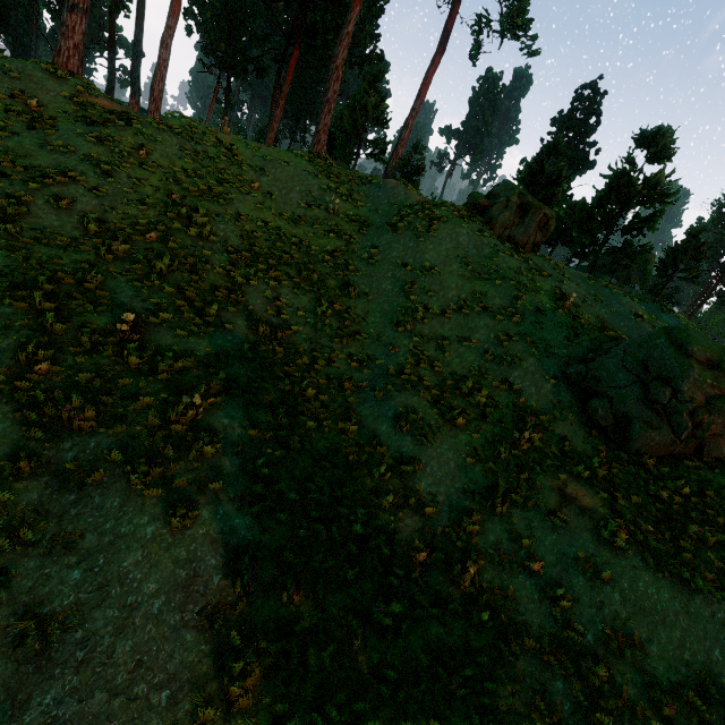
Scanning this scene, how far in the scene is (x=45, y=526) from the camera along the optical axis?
5781mm

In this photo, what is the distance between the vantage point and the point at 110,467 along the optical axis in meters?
6.45

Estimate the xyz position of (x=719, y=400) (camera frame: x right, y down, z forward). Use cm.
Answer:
(1011, 107, 1025)

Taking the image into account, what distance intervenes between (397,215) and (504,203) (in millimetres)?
6053

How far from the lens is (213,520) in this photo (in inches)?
263

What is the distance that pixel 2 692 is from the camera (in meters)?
4.79

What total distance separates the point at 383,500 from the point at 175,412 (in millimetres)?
4970

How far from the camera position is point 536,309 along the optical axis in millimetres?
14320

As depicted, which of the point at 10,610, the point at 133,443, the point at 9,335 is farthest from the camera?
the point at 9,335

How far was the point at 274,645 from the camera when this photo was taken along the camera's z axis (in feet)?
20.0

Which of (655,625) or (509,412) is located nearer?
(655,625)

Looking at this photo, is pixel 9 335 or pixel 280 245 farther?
pixel 280 245

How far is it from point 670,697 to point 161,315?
13910 millimetres

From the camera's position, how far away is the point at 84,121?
43.7ft

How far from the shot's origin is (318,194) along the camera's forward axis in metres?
16.7

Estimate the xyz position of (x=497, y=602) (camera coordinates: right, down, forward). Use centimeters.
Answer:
(299, 530, 802)

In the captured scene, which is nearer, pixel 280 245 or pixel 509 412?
pixel 509 412

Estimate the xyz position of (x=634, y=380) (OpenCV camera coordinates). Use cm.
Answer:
(845, 54, 1124)

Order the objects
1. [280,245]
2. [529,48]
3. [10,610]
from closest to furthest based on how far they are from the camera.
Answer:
[10,610] < [280,245] < [529,48]

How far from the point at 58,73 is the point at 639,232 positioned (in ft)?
106

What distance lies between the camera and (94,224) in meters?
10.9

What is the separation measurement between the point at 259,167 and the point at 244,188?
6.04 feet

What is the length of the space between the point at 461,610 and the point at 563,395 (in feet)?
25.3
